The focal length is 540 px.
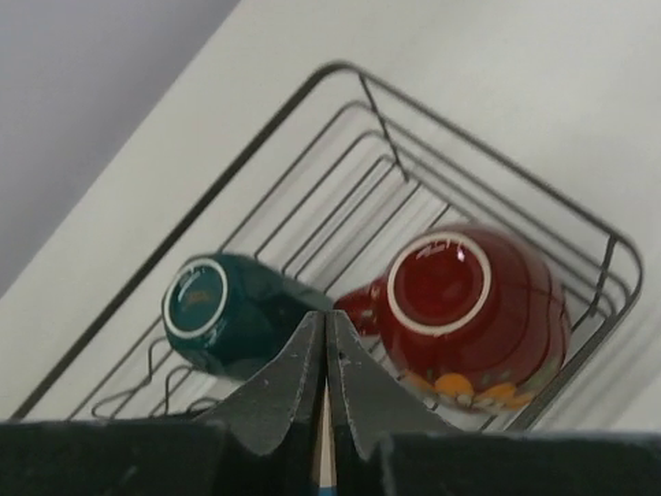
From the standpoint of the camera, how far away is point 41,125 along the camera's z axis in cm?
63.5

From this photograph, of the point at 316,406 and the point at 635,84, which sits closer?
the point at 316,406

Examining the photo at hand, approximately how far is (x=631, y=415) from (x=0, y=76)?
26.15 inches

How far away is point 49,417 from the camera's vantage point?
53.0 cm

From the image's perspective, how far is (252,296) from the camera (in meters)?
0.302

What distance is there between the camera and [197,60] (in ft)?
2.083

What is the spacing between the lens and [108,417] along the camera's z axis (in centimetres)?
48.7

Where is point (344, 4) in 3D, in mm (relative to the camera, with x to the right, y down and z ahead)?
(14, -249, 548)

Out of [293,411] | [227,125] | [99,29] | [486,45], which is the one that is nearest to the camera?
[293,411]

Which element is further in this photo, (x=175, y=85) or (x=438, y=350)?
(x=175, y=85)

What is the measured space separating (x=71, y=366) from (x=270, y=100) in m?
0.336

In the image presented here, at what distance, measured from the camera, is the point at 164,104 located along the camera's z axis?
63.6 centimetres

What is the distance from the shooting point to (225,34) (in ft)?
2.064

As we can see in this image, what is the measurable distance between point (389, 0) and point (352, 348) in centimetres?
48.8

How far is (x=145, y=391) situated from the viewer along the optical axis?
1.570 ft

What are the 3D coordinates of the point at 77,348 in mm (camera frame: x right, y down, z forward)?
(-249, 99, 528)

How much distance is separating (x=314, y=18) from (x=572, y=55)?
27.4cm

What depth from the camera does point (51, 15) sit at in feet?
1.907

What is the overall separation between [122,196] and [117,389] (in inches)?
8.75

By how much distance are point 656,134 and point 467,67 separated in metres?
0.158

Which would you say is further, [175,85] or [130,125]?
[130,125]

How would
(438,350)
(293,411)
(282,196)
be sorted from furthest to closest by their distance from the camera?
(282,196) → (438,350) → (293,411)

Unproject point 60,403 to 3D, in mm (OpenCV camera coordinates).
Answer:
(-267, 154, 530)
